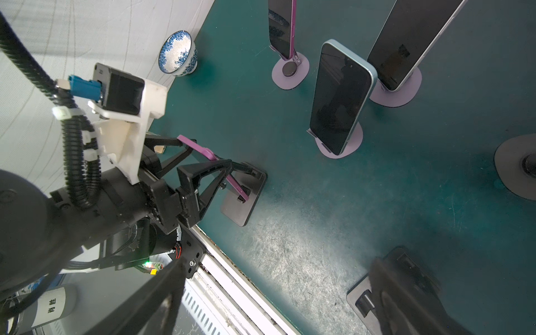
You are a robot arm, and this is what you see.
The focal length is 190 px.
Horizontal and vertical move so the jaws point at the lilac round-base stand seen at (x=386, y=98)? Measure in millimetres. 196mm to the right, 34mm up
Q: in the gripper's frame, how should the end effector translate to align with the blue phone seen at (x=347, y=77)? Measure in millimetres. 76mm to the right, 74mm up
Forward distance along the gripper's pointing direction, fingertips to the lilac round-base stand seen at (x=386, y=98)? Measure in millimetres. 287mm
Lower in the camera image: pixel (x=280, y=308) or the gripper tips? pixel (x=280, y=308)
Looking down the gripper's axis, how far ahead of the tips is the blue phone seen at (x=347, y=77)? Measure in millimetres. 159mm
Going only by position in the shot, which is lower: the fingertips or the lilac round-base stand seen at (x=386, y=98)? the fingertips
